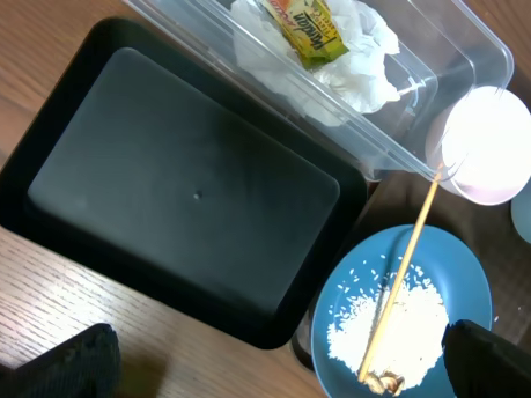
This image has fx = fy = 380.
[request] If a pan meant to centre the black tray seen at (184,191) went the right way but far too far, which edge of the view would the black tray seen at (184,191) drift toward, left or right?
[reply] right
[request] Splitting the photo down the middle, which half would be safe to throw away if the part of the black tray seen at (184,191) is needed, left or right?
[reply] right
